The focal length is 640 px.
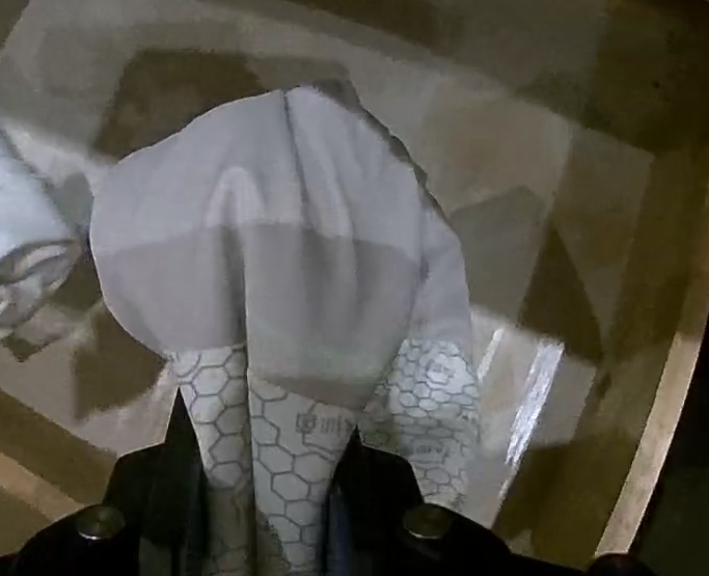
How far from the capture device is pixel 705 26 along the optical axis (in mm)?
213

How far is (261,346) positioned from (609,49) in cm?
24.0

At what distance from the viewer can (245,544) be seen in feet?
0.31

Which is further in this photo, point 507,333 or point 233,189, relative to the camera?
point 507,333

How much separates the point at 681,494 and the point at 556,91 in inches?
9.73

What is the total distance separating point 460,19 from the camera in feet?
0.87

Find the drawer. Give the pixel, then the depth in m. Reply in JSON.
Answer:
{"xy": [683, 322], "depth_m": 0.171}

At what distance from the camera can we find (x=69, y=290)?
9.87 inches

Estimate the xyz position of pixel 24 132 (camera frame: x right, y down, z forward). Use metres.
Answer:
(-0.154, -0.072, 0.266)

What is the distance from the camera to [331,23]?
26.8cm

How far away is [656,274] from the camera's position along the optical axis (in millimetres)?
205

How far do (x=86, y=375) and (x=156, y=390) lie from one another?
31 millimetres

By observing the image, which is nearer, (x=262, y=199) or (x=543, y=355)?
(x=262, y=199)

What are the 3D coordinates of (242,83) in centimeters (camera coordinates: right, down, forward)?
(-4.8, -8.9, 26.5)

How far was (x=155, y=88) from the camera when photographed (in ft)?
0.88

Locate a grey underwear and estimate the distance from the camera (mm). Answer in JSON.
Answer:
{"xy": [268, 218], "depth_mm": 105}

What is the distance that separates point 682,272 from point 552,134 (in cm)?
9.6

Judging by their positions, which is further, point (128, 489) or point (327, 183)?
point (327, 183)

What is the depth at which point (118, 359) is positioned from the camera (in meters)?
0.24
